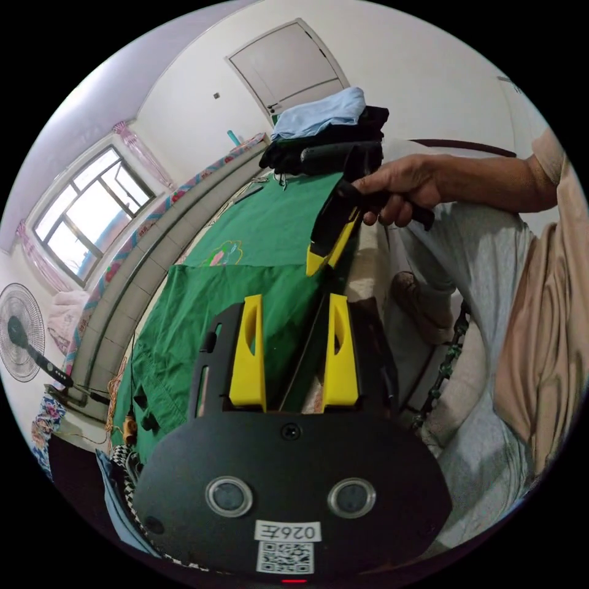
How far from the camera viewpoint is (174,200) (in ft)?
3.585

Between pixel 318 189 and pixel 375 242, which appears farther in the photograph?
pixel 318 189

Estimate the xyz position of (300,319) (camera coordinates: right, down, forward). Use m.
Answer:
(0.006, 0.029, 0.237)

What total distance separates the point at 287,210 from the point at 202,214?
1.293 metres

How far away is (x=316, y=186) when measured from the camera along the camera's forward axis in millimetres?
523

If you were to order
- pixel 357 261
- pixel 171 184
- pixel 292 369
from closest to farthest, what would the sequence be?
pixel 292 369, pixel 357 261, pixel 171 184

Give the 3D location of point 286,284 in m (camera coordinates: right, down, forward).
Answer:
(-0.018, -0.024, 0.290)

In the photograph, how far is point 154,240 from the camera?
102.3 cm

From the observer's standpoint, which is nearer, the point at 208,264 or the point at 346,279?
the point at 346,279

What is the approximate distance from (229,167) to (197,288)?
6.009 feet

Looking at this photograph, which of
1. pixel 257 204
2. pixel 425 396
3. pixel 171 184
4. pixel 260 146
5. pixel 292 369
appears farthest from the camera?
pixel 171 184

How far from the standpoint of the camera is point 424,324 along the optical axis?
48.3 centimetres

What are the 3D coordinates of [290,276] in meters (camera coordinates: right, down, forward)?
(-0.011, -0.041, 0.304)

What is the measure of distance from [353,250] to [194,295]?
39.3 cm

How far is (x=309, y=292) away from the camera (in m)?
0.256

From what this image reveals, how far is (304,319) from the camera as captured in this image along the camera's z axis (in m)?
0.242

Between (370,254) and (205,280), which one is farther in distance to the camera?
(205,280)

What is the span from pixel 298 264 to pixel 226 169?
1.905 meters

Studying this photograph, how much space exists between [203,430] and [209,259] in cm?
64.5

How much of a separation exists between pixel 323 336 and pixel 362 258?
6.52 inches

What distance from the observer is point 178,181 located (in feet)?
8.067

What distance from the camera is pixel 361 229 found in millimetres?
328

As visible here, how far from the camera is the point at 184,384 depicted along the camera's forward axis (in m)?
0.269
